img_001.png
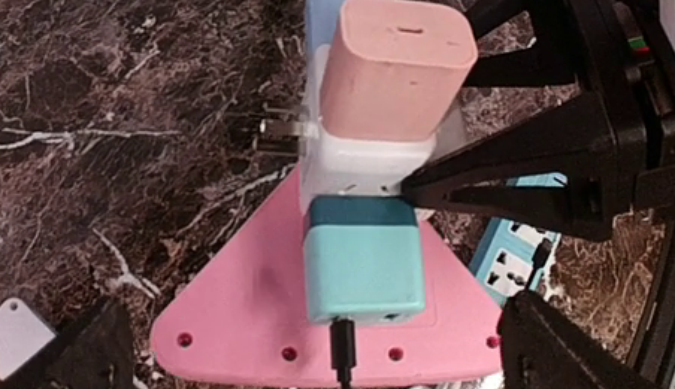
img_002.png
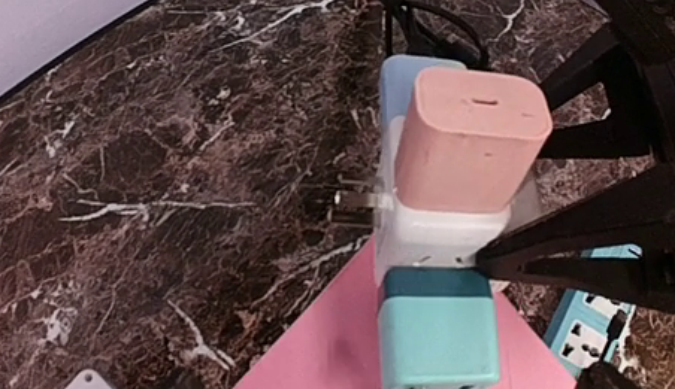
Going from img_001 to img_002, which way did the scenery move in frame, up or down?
Down.

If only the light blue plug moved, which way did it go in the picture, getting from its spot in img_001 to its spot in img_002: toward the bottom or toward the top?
Toward the bottom.

